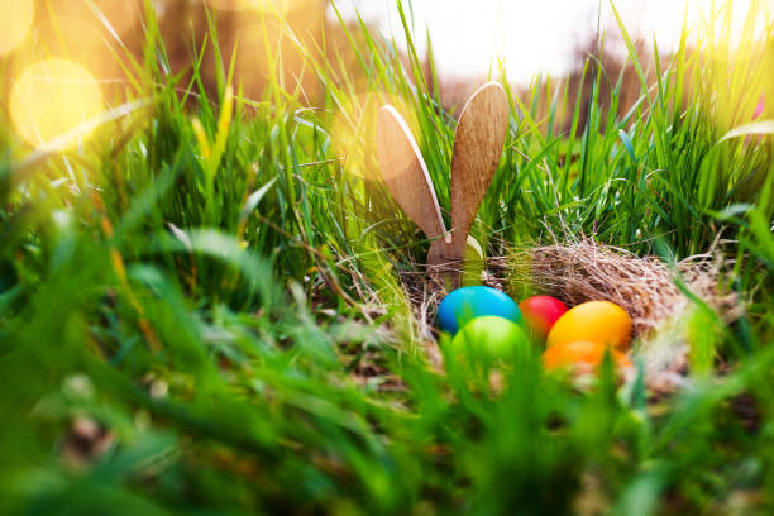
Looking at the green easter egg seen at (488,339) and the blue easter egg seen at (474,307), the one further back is the blue easter egg.
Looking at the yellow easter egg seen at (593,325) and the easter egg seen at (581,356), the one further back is the yellow easter egg.
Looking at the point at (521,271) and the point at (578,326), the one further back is the point at (521,271).
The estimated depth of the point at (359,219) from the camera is 50.7 centimetres.
